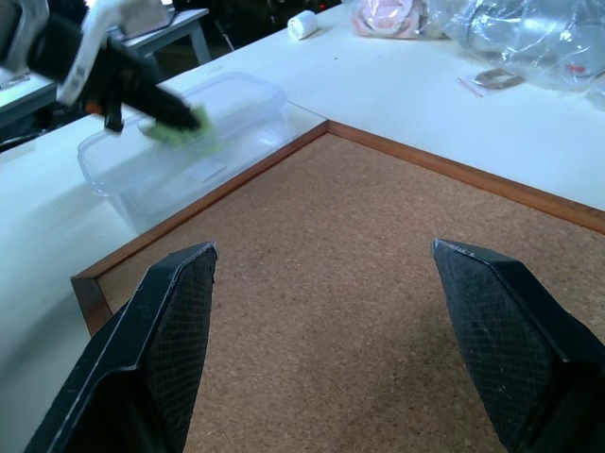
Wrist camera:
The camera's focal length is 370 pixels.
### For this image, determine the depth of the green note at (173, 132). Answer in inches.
around 14.1 in

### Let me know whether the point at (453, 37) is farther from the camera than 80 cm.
no

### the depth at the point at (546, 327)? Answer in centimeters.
around 6.1 cm

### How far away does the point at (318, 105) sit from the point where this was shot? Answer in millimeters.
around 473 mm

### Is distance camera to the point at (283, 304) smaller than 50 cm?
yes

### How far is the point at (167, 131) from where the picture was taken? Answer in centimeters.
around 35.7 cm

